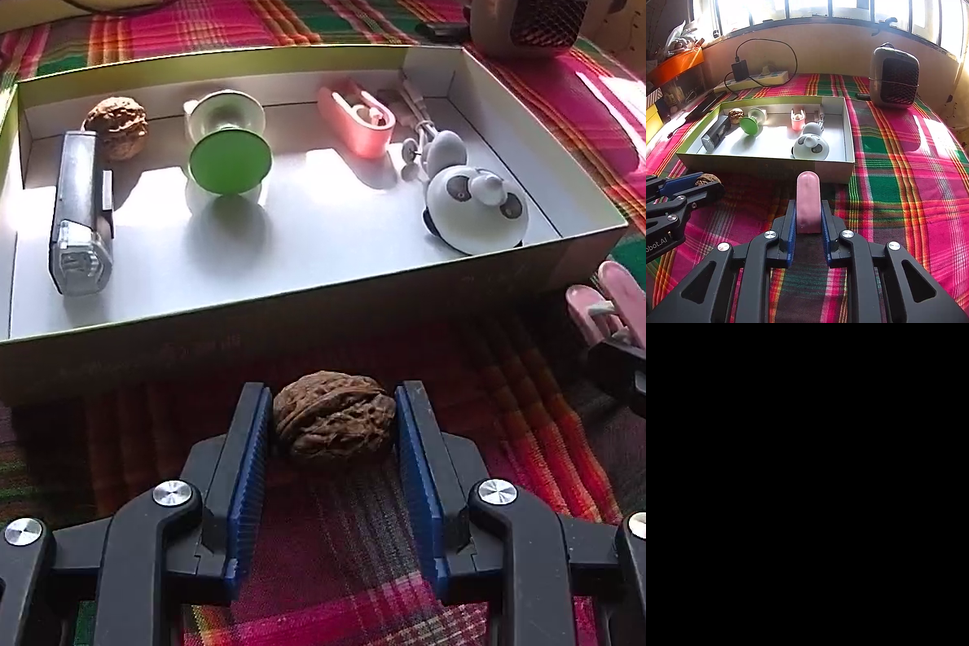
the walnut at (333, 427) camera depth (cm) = 10.9
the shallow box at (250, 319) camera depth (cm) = 13.9
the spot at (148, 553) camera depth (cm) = 6.7
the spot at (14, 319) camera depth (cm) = 15.5
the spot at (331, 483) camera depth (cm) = 14.4
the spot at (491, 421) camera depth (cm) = 16.1
